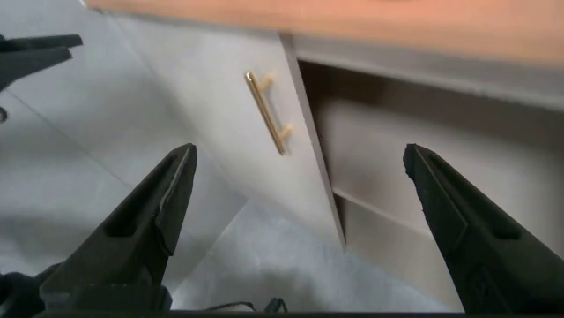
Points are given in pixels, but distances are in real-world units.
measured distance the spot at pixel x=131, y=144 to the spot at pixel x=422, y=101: 657 millimetres.
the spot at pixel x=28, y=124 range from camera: 517 millimetres.
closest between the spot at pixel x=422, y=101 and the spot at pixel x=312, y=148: The spot at pixel x=312, y=148.
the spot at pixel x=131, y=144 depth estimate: 667 millimetres.
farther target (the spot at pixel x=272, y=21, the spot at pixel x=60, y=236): The spot at pixel x=60, y=236.
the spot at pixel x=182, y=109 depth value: 675 millimetres.
